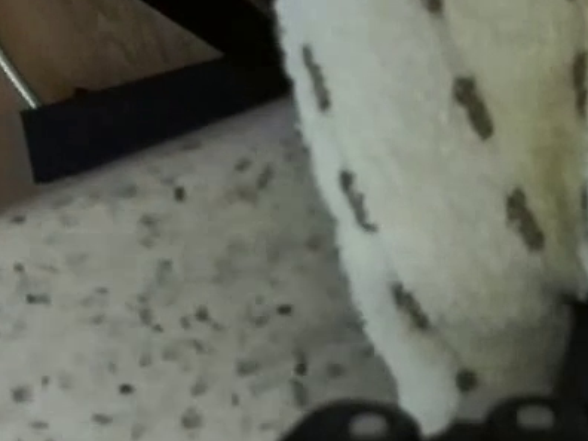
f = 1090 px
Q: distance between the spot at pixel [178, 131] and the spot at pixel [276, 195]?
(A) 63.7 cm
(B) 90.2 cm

B

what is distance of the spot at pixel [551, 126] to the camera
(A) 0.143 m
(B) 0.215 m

A

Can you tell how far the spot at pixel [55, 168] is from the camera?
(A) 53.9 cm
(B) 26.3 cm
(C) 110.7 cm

C

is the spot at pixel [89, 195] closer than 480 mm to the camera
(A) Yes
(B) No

A

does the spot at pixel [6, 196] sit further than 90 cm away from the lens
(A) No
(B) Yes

B

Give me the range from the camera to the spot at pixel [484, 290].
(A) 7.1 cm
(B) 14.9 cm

B

